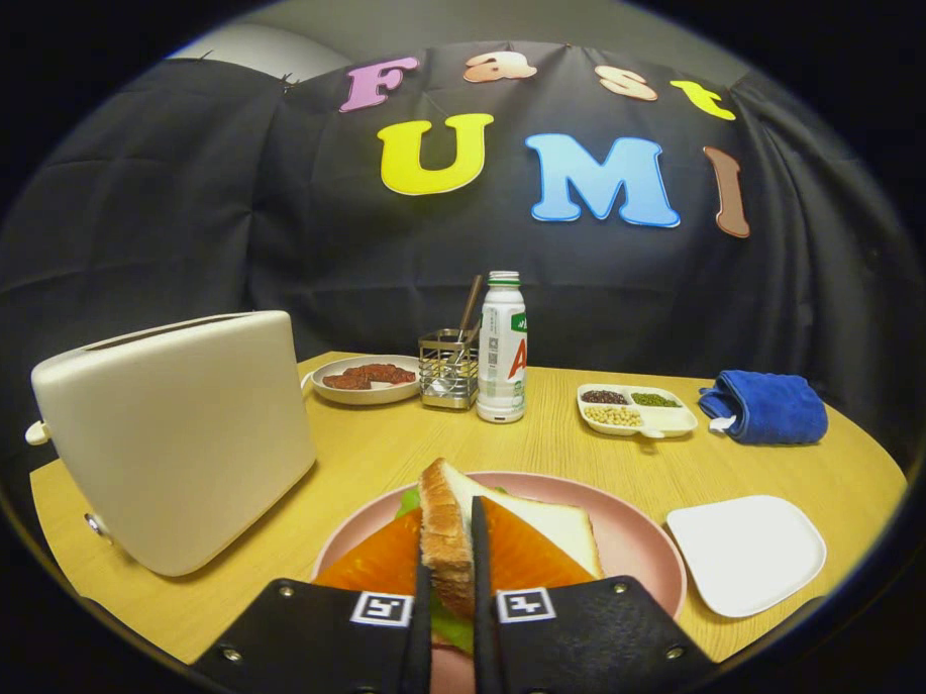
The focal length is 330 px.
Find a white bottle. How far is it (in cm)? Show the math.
Pixel: (502, 350)
Endpoints: (477, 346), (526, 347)
Size in the image = √((526 - 477)² + (347 - 346)²) = 49 px
Physical size ≈ 5.8 cm
Distance = focal length · physical size / size in the image = 330 · 5.8 / 49 = 39.1 cm
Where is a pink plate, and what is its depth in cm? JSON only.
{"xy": [642, 536], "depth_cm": 17.6}
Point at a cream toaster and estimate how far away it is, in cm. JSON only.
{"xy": [180, 433], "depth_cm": 14.0}
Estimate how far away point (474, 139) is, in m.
0.629
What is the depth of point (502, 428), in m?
0.397
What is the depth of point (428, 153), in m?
0.663
